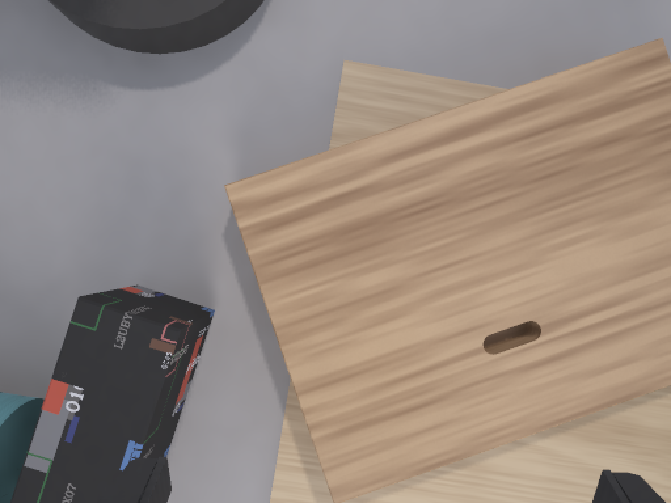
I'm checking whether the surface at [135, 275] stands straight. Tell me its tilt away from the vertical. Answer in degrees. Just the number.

90

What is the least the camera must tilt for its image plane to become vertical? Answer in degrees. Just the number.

88

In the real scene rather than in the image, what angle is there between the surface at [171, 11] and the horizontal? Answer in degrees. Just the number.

0

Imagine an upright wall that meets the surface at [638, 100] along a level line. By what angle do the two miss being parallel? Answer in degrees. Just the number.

90

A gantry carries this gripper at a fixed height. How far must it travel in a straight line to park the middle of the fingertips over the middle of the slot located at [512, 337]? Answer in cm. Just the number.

6

